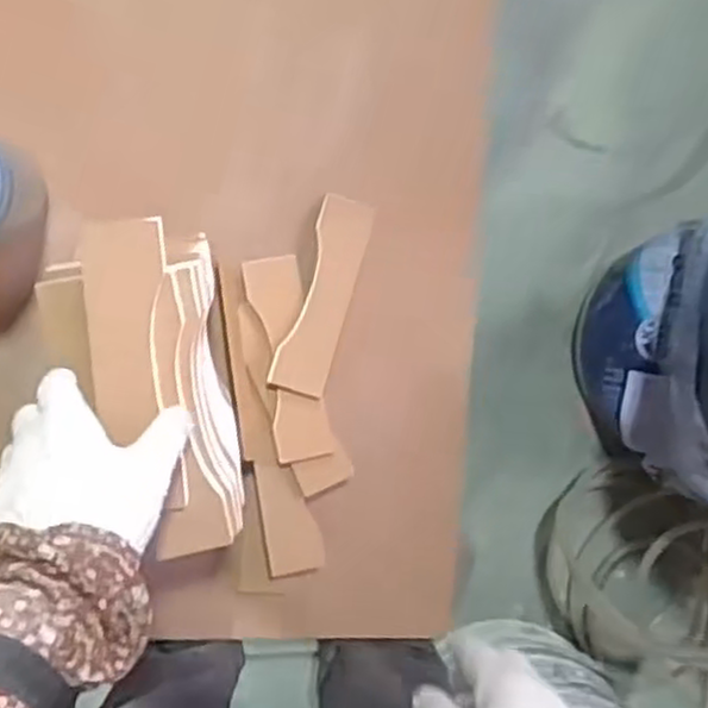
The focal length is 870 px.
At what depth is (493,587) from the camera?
3.478ft

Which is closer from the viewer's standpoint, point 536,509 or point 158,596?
point 158,596

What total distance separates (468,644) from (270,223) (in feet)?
1.374

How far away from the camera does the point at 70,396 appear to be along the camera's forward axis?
1.686 ft

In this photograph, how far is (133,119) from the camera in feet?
2.591

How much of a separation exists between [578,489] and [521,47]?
516 millimetres

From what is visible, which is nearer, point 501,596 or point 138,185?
point 138,185

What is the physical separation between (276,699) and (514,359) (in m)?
0.499

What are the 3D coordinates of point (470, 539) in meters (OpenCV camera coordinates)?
(0.138, 0.219, 1.054)

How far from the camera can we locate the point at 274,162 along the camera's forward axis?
0.809m

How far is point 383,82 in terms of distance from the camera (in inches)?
31.57

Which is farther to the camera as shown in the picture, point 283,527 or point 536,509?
point 536,509

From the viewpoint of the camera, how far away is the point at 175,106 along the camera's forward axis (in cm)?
79.1

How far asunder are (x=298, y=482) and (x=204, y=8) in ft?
1.462

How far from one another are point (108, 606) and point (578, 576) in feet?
2.394

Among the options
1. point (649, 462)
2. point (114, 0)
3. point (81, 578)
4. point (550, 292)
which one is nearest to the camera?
point (81, 578)

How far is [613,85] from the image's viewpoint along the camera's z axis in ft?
3.324

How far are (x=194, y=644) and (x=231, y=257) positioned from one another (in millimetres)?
387

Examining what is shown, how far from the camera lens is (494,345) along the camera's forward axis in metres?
1.043

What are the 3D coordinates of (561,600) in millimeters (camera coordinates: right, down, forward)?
(242, 288, 1052)

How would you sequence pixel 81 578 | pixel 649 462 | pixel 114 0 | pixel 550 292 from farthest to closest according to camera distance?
pixel 550 292 → pixel 649 462 → pixel 114 0 → pixel 81 578

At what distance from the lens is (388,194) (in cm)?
82.2

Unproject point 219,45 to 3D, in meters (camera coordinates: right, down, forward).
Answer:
(-0.123, -0.283, 0.784)
